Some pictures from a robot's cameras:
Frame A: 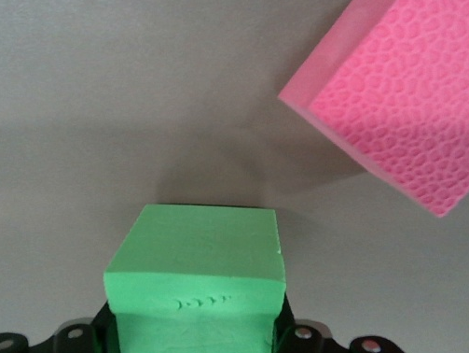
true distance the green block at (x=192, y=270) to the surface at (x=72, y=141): 9.2 cm
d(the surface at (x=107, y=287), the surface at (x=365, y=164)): 10.1 cm
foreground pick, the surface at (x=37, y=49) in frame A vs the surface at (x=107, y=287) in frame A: the surface at (x=107, y=287) in frame A
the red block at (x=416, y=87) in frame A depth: 10.6 cm
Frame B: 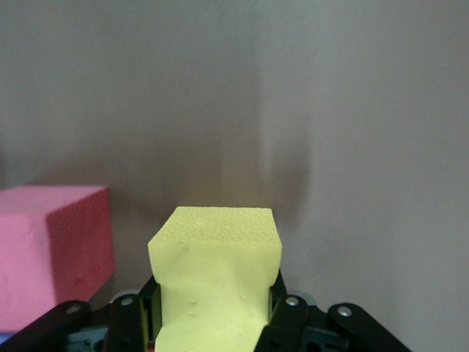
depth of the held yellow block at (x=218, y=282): 12.4 cm
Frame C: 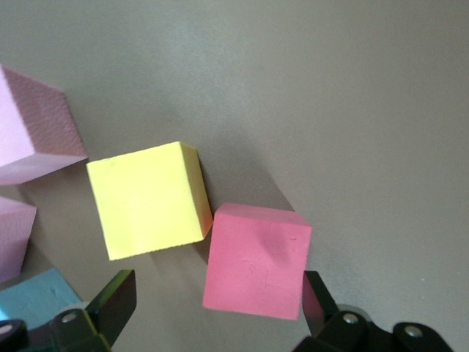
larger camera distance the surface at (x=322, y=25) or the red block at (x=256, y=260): the surface at (x=322, y=25)
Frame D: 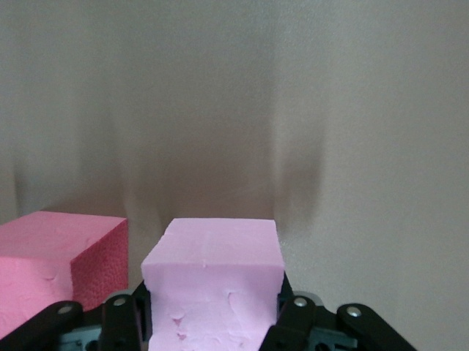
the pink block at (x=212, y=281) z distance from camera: 11.9 cm
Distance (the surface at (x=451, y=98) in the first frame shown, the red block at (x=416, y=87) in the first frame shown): 1.2 cm
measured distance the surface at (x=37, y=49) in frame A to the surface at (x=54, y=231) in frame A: 8.7 cm
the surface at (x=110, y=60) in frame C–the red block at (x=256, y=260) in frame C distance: 19.6 cm
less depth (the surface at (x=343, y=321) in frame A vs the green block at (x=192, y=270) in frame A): the green block at (x=192, y=270) in frame A
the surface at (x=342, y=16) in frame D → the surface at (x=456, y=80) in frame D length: 7.2 cm
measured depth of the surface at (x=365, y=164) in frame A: 13.4 cm
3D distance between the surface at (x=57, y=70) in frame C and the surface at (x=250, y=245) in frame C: 21.2 cm
